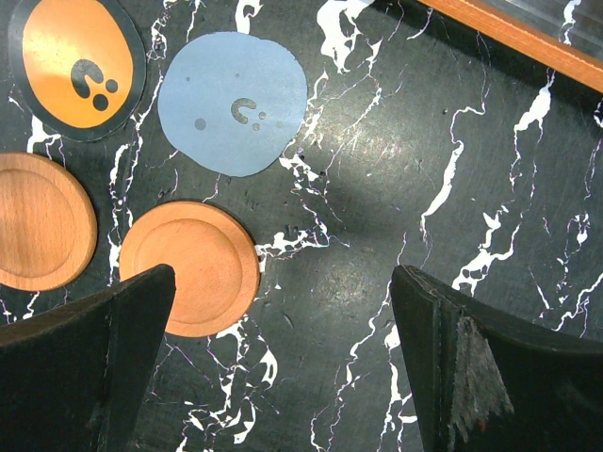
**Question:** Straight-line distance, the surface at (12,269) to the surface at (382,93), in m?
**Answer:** 0.260

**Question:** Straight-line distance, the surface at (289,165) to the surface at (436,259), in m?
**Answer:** 0.110

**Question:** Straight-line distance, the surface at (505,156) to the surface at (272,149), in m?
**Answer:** 0.140

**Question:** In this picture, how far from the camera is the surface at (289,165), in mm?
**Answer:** 227

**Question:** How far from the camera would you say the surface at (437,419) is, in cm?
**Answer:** 10.2

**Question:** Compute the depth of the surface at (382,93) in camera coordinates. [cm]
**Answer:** 21.7

